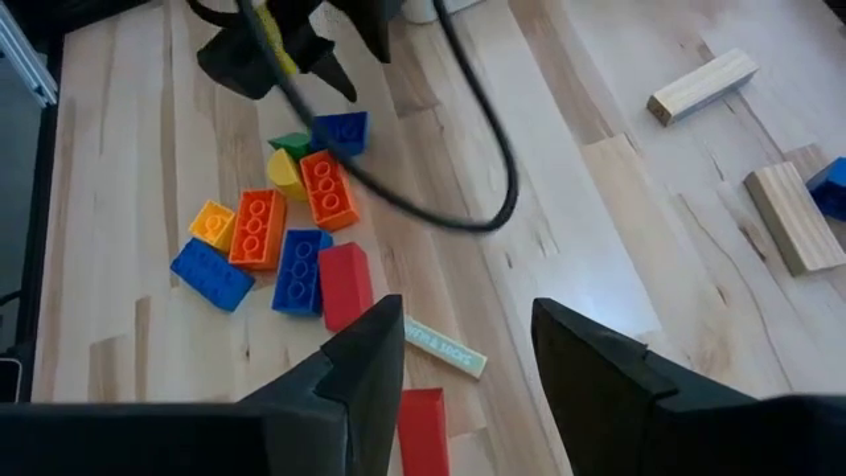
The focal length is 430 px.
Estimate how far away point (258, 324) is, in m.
0.34
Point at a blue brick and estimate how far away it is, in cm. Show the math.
Location: (201, 266)
Endpoints: (181, 252), (242, 298)
Size in the image = √((242 - 181)² + (298 - 252)²) = 76 px
Actual size ≈ 6.4 cm
Depth = focal length · actual size / size in the image = 430 · 6.4 / 76 = 36.2 cm
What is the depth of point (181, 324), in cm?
35.3
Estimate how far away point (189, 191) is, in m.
0.40
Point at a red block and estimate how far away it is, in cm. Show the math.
Location: (341, 259)
Endpoints: (321, 290), (371, 284)
Size in the image = √((371 - 321)² + (290 - 284)²) = 50 px
Actual size ≈ 3.6 cm
Depth = focal length · actual size / size in the image = 430 · 3.6 / 50 = 31.0 cm
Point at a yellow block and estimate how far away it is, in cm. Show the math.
Location: (213, 226)
Endpoints: (207, 242), (224, 207)
Size in the image = √((224 - 207)² + (242 - 207)²) = 39 px
Actual size ≈ 3.2 cm
Depth = focal length · actual size / size in the image = 430 · 3.2 / 39 = 35.3 cm
